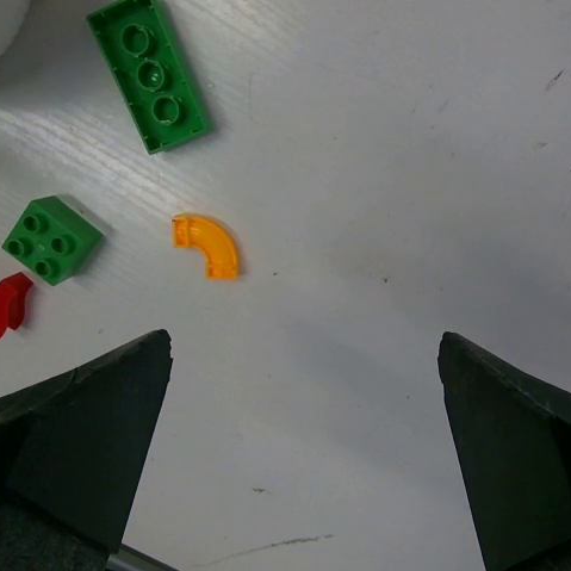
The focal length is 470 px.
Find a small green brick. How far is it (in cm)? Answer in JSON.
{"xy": [51, 239], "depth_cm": 22.7}
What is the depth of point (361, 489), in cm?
29.0
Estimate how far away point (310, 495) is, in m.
0.29
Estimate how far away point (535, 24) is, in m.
0.21
